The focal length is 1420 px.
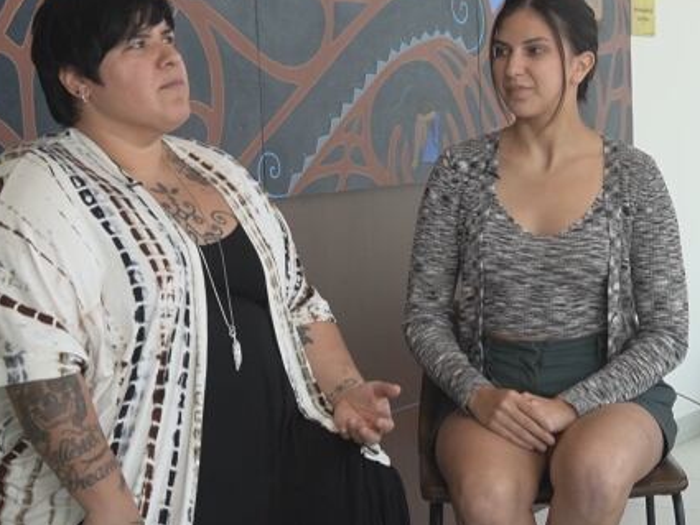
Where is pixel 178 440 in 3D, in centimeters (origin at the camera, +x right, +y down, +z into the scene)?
(-25, 25, 204)

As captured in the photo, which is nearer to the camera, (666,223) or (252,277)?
(252,277)

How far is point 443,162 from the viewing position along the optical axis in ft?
9.02

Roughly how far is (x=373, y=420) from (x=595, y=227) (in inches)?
24.4

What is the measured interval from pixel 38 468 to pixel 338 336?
64 centimetres

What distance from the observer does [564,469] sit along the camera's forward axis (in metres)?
2.44

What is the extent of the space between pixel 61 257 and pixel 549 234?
41.1 inches

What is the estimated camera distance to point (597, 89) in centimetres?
438

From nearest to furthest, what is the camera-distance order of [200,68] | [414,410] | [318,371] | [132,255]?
[132,255] → [318,371] → [200,68] → [414,410]

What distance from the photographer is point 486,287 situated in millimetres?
2673

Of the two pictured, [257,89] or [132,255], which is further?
[257,89]

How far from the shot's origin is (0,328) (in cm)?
188

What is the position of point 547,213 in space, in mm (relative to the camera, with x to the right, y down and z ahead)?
(373, -93, 2661)

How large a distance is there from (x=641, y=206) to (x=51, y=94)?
3.66ft

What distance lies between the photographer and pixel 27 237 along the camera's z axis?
75.1 inches

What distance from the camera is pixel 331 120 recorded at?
3290mm

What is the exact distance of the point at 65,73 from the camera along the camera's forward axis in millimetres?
2120

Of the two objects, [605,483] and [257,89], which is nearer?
[605,483]

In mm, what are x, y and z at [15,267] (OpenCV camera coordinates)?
(-440, 7, 1891)

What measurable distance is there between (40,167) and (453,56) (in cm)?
191

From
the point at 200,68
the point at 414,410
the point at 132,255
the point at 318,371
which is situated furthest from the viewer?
the point at 414,410

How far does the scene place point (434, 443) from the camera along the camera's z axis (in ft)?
8.53

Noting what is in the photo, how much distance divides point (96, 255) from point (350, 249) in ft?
4.97
